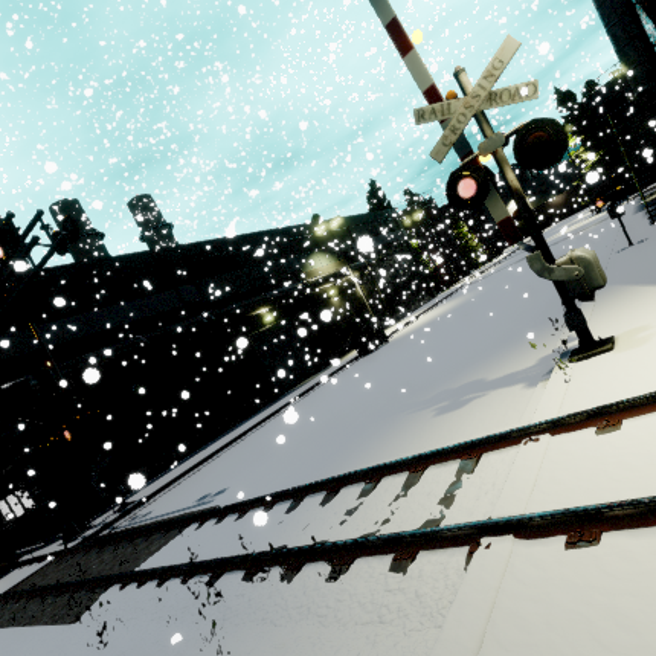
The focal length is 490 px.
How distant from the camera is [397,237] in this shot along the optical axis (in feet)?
178

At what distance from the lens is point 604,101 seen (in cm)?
5720

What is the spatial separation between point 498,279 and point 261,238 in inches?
718

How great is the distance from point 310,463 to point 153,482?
12222mm

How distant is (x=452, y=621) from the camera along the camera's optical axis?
3.46m

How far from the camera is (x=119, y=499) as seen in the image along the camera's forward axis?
12.3m

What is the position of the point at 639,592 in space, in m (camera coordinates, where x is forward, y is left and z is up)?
(3.00, -1.98, -1.69)

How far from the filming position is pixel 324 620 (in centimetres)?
462

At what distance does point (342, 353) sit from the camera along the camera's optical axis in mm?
37654

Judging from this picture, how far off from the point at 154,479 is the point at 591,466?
2061cm

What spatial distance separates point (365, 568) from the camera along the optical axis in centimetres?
503

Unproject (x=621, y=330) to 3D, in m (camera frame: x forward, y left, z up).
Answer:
(8.76, -5.18, -0.09)

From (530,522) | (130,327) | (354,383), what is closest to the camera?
(530,522)

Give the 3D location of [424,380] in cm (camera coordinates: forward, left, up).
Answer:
(1452, -287, -164)

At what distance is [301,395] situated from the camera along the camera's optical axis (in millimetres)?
26542

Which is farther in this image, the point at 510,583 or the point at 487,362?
the point at 487,362

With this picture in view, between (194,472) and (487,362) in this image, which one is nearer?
(487,362)

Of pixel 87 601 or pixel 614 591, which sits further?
pixel 87 601

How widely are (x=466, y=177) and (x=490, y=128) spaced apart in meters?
0.80

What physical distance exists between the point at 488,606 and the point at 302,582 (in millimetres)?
2673

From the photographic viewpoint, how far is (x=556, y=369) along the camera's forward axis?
27.1 feet

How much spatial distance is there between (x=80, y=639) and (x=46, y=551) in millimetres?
11913

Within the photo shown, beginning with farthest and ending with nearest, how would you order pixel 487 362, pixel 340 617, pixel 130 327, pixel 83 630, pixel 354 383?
pixel 130 327
pixel 354 383
pixel 487 362
pixel 83 630
pixel 340 617
